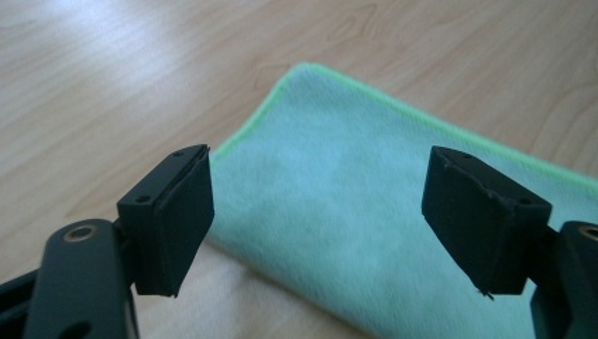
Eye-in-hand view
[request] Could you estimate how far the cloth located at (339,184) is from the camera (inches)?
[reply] 6.5 inches
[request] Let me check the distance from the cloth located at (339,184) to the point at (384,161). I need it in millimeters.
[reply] 30 millimeters
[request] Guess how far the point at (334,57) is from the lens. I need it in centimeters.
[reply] 21.5 centimeters
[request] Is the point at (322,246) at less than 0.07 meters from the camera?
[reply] no
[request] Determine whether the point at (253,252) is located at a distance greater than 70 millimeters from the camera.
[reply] yes
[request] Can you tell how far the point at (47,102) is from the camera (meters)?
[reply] 0.191 meters
